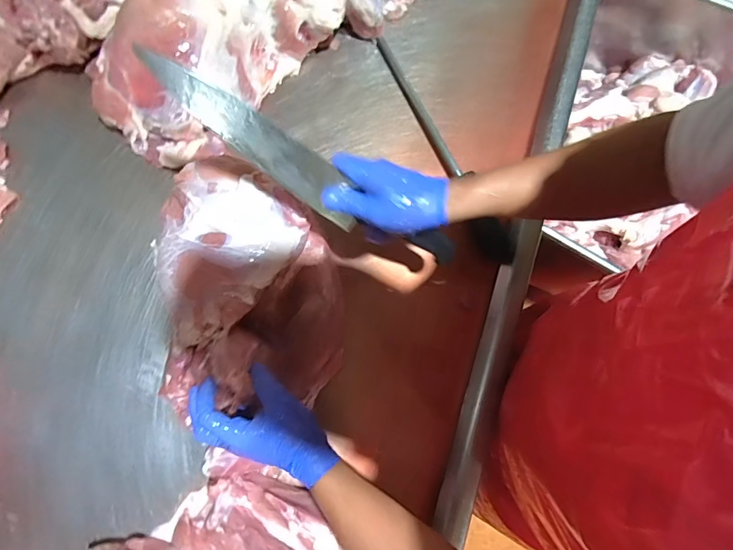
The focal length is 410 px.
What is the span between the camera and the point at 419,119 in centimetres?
60.9

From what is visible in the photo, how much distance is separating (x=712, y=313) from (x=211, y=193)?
44.2 centimetres

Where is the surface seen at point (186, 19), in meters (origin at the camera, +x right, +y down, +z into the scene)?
(-0.224, -0.319, 0.516)

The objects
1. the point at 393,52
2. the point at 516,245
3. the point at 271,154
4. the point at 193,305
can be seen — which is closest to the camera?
the point at 271,154

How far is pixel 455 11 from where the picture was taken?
67.1cm

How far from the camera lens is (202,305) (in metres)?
0.461

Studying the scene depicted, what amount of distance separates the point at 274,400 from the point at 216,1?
1.667 feet

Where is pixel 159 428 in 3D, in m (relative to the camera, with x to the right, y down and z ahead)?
(-0.253, 0.187, 0.505)

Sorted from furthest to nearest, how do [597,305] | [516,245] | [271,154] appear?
[516,245] > [271,154] > [597,305]

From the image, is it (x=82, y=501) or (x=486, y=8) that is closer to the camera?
(x=82, y=501)

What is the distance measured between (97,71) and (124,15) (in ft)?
0.262

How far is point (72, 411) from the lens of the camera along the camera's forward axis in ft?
1.660

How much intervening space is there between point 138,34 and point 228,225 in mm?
286

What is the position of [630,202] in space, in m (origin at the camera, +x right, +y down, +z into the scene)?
(0.259, -0.072, 0.406)

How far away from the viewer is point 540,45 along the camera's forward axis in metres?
0.653

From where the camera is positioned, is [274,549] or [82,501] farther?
[82,501]

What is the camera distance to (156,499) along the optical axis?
1.619 ft

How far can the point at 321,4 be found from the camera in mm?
573

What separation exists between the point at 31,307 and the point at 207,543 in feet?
1.232

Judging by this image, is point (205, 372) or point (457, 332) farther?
point (457, 332)

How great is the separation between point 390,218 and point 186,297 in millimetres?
246

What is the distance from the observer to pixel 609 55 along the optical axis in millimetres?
1077

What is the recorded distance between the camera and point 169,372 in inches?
18.71
